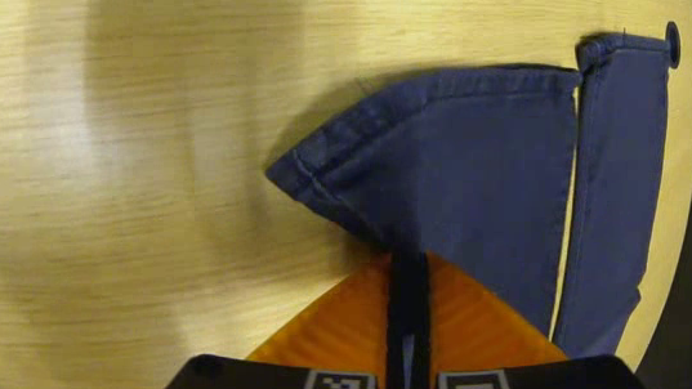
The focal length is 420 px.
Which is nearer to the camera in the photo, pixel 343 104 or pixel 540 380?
pixel 540 380

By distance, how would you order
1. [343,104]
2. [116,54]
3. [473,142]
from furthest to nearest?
[473,142] → [343,104] → [116,54]

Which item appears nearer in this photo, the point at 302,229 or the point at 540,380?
the point at 540,380

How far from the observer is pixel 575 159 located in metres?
0.226

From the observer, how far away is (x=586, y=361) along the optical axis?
73 mm

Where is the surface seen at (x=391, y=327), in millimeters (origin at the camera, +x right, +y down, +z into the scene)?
(11, 42, 109)

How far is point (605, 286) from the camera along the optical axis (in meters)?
0.302

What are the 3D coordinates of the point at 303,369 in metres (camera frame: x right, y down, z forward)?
(-0.011, 0.044, 0.084)

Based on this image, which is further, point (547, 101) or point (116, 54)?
point (547, 101)

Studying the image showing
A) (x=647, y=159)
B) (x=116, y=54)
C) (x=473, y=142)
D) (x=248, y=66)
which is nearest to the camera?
(x=116, y=54)

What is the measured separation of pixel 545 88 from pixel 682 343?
0.651 meters

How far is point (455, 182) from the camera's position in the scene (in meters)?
0.179

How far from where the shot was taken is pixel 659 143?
0.294 m

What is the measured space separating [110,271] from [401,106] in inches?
5.11

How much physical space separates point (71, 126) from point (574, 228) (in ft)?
0.912

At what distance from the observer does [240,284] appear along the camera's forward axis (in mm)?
150

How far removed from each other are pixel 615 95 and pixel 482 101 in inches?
5.50

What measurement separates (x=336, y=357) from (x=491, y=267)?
0.448 feet

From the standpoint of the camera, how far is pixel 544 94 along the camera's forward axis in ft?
0.627

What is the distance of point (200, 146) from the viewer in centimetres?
13.0

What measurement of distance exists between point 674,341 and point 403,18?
74.3 cm

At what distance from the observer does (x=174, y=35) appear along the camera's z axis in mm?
114

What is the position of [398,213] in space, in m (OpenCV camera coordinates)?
(0.021, 0.009, 0.169)
